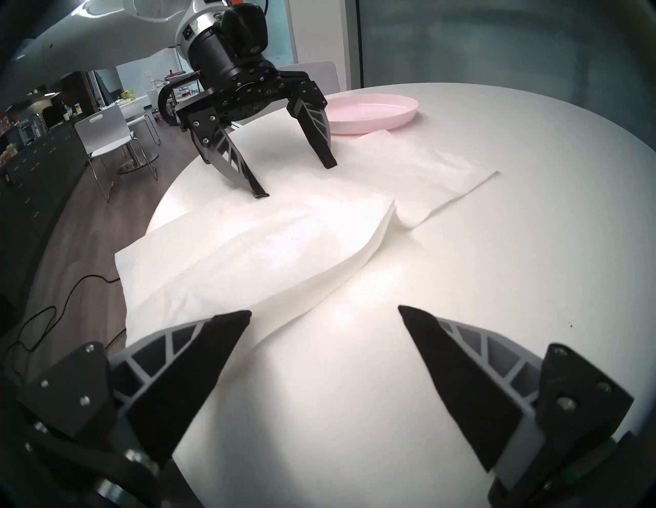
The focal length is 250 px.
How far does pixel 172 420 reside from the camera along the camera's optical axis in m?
0.060

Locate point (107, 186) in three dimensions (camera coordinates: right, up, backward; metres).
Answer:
(-2.555, 0.723, -2.557)

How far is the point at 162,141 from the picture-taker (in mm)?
3726

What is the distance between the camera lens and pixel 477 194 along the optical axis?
0.196 meters

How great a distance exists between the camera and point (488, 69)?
0.702 metres

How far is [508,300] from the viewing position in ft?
0.392

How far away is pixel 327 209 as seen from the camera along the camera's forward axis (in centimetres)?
19.7

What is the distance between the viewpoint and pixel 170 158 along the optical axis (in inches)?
116.25

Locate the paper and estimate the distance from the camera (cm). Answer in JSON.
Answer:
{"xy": [355, 262], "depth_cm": 14.9}

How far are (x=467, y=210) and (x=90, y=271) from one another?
83.03 inches

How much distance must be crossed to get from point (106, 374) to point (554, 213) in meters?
0.265

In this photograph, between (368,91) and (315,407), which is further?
(368,91)

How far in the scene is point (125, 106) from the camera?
2509 millimetres

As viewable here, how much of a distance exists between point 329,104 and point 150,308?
1.442 feet

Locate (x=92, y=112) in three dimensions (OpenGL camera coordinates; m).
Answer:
(-4.282, 2.493, -3.605)

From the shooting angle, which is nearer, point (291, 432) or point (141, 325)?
point (291, 432)

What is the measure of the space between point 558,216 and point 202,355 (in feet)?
0.799

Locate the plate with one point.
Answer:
[373, 113]

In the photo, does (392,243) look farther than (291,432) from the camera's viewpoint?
Yes
